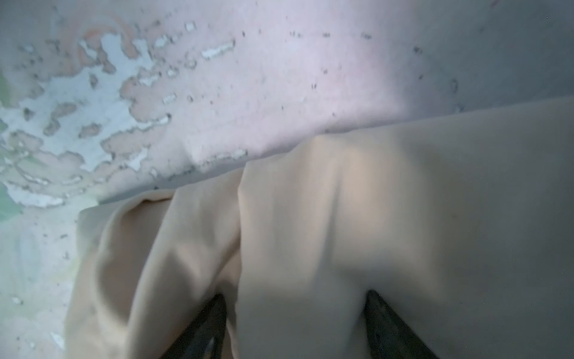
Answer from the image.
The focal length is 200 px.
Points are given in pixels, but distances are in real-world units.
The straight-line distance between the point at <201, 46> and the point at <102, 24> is 0.050 meters.
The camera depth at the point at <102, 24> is 0.098 meters.
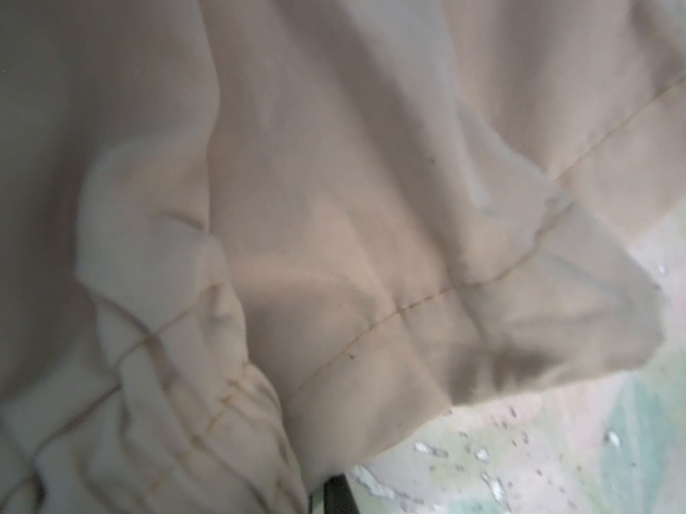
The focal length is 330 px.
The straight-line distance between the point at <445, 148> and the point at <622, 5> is 0.060 meters.
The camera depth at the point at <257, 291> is 0.089 meters.
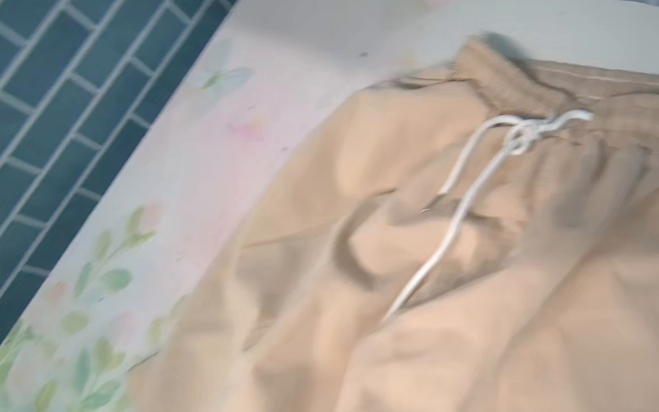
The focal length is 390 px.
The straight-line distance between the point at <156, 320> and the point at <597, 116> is 0.486 meters.
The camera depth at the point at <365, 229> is 0.370 meters.
